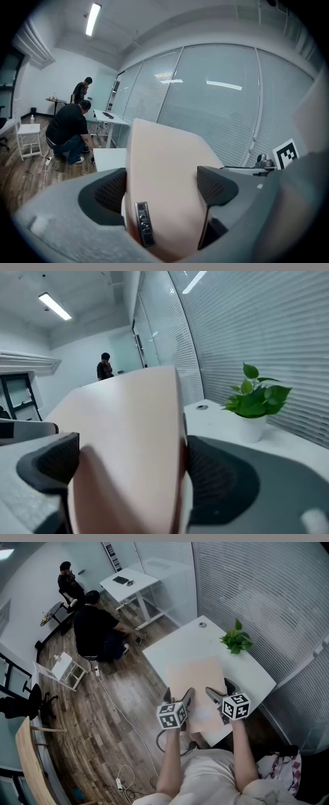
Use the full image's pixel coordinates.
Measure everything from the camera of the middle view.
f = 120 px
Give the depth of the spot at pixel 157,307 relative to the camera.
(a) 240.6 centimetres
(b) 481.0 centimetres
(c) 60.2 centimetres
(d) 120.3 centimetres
(d)
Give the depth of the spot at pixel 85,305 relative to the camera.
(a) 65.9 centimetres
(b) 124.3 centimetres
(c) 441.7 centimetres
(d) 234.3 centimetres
(d)
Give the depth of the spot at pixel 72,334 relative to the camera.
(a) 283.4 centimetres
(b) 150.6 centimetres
(a)
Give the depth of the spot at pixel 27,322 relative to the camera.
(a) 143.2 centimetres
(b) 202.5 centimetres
(a)
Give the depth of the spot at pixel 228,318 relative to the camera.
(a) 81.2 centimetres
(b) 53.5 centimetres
(b)
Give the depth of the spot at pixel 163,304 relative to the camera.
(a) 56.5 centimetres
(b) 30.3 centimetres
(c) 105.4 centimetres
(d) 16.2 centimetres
(c)
